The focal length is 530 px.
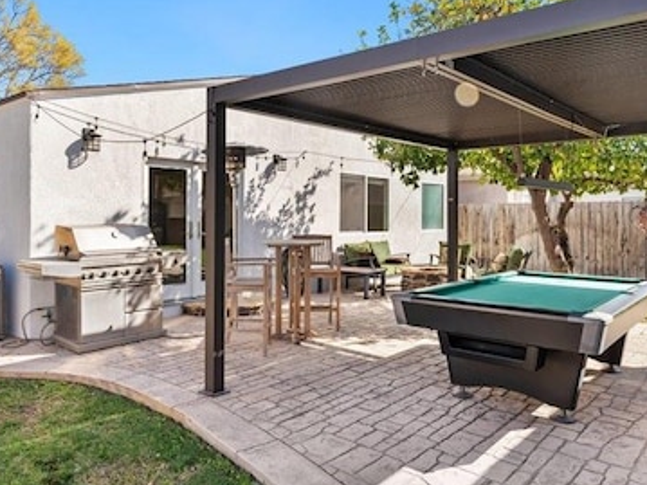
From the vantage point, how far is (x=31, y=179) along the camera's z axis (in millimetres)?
6542

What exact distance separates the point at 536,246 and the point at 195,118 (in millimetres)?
10113

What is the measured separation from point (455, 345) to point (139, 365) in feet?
10.8

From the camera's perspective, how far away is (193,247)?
8487 mm

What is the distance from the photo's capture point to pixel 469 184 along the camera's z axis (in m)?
19.7

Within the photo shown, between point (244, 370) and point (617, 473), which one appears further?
point (244, 370)

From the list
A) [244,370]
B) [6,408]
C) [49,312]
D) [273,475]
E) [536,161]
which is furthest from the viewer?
[536,161]

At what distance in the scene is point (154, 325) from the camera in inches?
271

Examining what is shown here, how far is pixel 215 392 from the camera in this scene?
15.4 feet

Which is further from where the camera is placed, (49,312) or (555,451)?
(49,312)

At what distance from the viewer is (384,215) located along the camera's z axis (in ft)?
43.4

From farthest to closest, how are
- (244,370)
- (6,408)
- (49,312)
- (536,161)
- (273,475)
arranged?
1. (536,161)
2. (49,312)
3. (244,370)
4. (6,408)
5. (273,475)

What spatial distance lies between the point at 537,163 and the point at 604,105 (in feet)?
9.90

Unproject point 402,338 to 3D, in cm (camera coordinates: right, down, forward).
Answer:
(103, 126, 711)

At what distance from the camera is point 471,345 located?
460 cm

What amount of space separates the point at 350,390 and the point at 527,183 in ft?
9.69

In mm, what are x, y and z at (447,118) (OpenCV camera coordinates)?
(1450, -1467, 6333)

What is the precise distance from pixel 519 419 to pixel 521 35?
2.95 meters

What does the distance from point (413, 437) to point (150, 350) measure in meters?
3.58

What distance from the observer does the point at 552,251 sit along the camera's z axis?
9569 millimetres

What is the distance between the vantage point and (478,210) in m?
15.4

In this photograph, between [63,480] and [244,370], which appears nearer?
[63,480]

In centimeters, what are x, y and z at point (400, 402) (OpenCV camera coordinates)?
(66, 139, 467)
